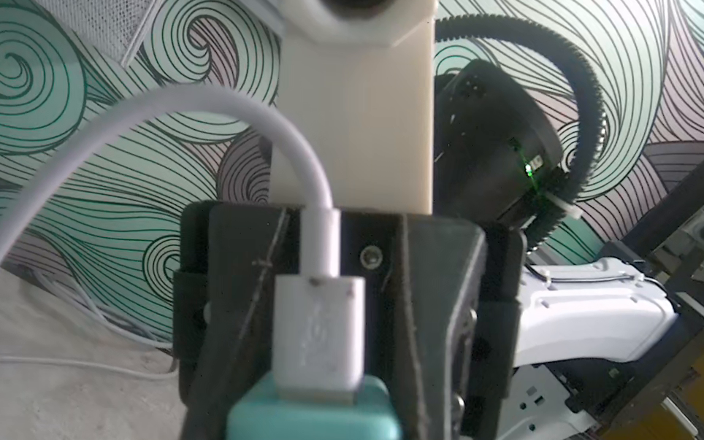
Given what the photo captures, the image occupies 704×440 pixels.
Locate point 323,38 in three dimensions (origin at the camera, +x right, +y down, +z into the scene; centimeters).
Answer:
(-0.8, -3.9, 11.9)

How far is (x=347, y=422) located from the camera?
0.220ft

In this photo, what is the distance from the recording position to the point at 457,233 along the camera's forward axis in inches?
4.51

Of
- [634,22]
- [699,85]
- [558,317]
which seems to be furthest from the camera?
[699,85]

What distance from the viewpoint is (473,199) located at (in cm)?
20.6

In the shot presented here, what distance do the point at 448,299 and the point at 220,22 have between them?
55.8cm

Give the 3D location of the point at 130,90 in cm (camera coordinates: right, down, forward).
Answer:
(-26.7, -14.2, 57.8)

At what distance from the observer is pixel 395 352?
0.283ft

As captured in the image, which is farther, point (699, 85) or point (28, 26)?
point (699, 85)

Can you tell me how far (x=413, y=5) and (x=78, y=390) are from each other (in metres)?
0.525

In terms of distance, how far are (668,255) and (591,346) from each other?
1.722 ft

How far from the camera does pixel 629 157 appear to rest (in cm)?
74.6

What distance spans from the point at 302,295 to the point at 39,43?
0.611m

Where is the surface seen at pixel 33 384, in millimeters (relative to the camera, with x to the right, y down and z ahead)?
(-325, 157, 450)

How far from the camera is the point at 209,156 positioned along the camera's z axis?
0.624m

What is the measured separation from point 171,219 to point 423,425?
2.038 feet

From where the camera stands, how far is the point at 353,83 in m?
0.122

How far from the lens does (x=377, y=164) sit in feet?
0.400

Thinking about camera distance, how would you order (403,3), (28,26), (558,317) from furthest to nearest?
1. (28,26)
2. (558,317)
3. (403,3)

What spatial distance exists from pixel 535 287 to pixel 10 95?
0.588 meters

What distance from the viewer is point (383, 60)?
122 millimetres

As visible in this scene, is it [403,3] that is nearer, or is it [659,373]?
[403,3]
